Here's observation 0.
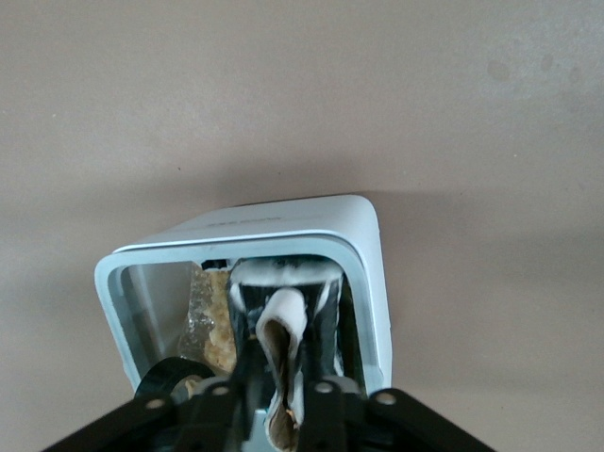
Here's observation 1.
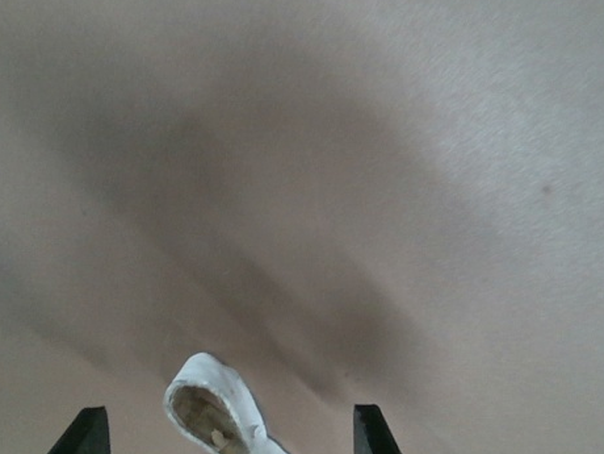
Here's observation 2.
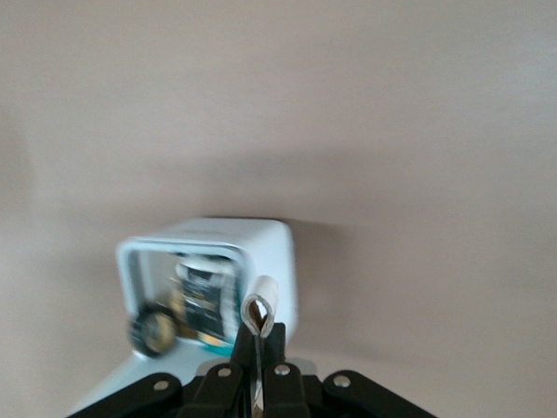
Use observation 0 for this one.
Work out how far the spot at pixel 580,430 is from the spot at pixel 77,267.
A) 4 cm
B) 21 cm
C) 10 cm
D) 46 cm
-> D
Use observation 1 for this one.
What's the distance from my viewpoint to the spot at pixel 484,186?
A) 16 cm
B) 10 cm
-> A
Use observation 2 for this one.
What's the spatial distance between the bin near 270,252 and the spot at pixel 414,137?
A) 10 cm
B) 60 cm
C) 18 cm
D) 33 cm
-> C
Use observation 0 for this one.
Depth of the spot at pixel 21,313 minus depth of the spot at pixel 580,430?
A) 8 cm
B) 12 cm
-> B
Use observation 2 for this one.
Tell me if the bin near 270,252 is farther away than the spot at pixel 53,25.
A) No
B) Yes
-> A
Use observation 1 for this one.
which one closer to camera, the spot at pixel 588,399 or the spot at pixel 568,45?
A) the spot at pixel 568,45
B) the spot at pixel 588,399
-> A
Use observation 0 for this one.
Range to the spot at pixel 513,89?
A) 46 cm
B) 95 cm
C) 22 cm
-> C
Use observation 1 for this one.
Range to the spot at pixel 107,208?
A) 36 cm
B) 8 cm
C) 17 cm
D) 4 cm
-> C
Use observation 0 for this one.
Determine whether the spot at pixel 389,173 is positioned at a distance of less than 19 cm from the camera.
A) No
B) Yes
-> A
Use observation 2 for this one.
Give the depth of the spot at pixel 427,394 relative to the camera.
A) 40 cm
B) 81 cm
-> A
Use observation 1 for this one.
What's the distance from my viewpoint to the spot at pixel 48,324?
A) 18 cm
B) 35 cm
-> A
